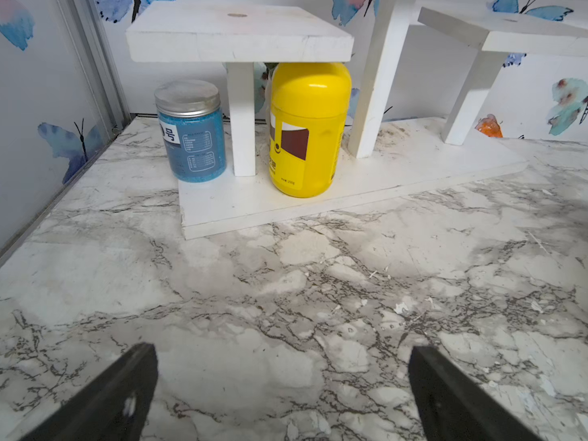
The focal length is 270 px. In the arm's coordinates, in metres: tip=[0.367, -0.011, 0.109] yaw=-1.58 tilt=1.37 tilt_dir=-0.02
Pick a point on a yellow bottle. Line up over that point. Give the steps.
Yellow bottle: pixel (312, 87)
Spot straight below the gripper: (273, 440)
Offset right in the picture ≈ 0.021 m
Offset up in the picture ≈ 0.180 m
Picture right, in the arm's axes = (cos(yaw), sin(yaw)) = (cos(-1.58), sin(-1.58)) = (-0.009, -1.000)
Picture up, in the arm's axes = (-sin(yaw), cos(yaw)) = (1.000, -0.009)
Move = offset right × picture right + offset up × picture up = 0.021 × (-0.009, -1.000) + 0.180 × (1.000, -0.009) = (0.180, -0.023) m
Target = tip + move = (0.367, -0.011) + (0.180, -0.023) = (0.547, -0.034) m
Length of the move = √(0.180² + (-0.023)²) = 0.181 m
Lined up already (within 0.02 m)? 0.181 ≥ 0.02, so no
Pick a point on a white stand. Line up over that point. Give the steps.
White stand: pixel (500, 34)
Spot straight below the gripper: (273, 440)
Offset right in the picture ≈ 0.197 m
Offset up in the picture ≈ 0.244 m
Picture right, in the arm's axes = (cos(yaw), sin(yaw)) = (cos(-1.58), sin(-1.58)) = (-0.009, -1.000)
Picture up, in the arm's axes = (-sin(yaw), cos(yaw)) = (1.000, -0.009)
Move = offset right × picture right + offset up × picture up = 0.197 × (-0.009, -1.000) + 0.244 × (1.000, -0.009) = (0.242, -0.199) m
Target = tip + move = (0.367, -0.011) + (0.242, -0.199) = (0.609, -0.210) m
Length of the move = √(0.242² + (-0.199)²) = 0.313 m
Lined up already (within 0.02 m)? 0.313 ≥ 0.02, so no
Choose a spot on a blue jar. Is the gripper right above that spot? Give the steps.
Blue jar: pixel (186, 99)
Spot straight below the gripper: (273, 440)
Offset right in the picture ≈ -0.090 m
Offset up in the picture ≈ 0.209 m
Picture right, in the arm's axes = (cos(yaw), sin(yaw)) = (cos(-1.58), sin(-1.58)) = (-0.009, -1.000)
Picture up, in the arm's axes = (-sin(yaw), cos(yaw)) = (1.000, -0.009)
Move = offset right × picture right + offset up × picture up = -0.090 × (-0.009, -1.000) + 0.209 × (1.000, -0.009) = (0.210, 0.088) m
Target = tip + move = (0.367, -0.011) + (0.210, 0.088) = (0.577, 0.077) m
Length of the move = √(0.210² + 0.088²) = 0.228 m
Lined up (within 0.02 m)? 0.228 ≥ 0.02, so no
